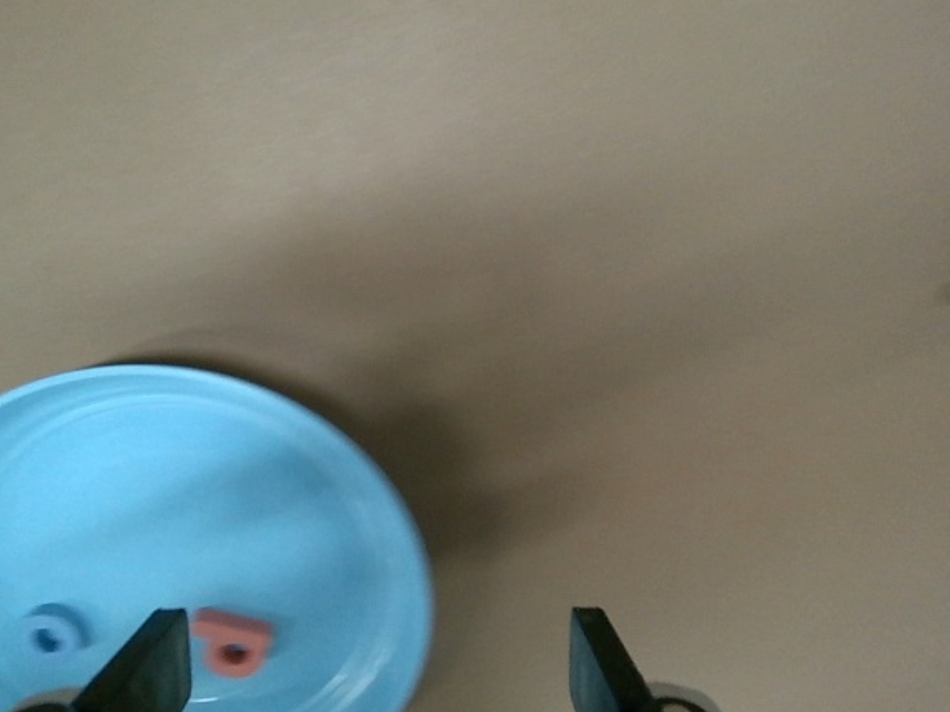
Seen from my wrist camera, is the blue plate at (153,473) above or below my line, and how far?
2.0 cm up.
So is the blue plate at (153,473) left of the fingers, or right of them?
Left.
Figure out the distance from the fingertips to the pink letter at (232,642).
Approx. 12.3 cm.
how far till the fingertips are even with the blue plate at (153,473)
Approx. 7.8 cm.
